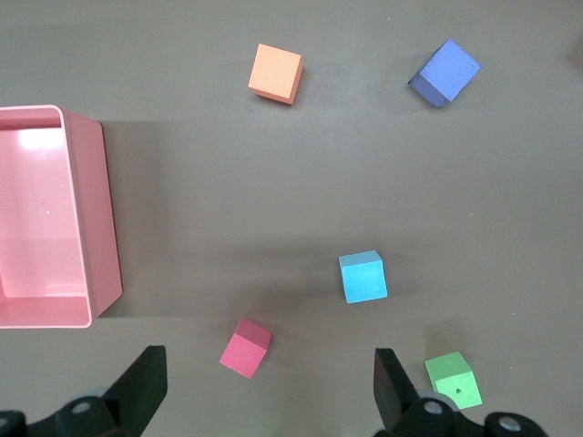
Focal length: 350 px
> To slide the lime-green foam cube at pixel [452, 378] away from the centre of the photo, which side of it should I push, right or left?
Left.
> If the lime-green foam cube at pixel [452, 378] and the pink-red cube at pixel [246, 350] exchange spots in this image, where does the pink-red cube at pixel [246, 350] sit relative to the lime-green foam cube at pixel [452, 378], left or right?
Right.
> Answer false or true: the pink-red cube at pixel [246, 350] is to the right of the light blue block at pixel [363, 272].
False.
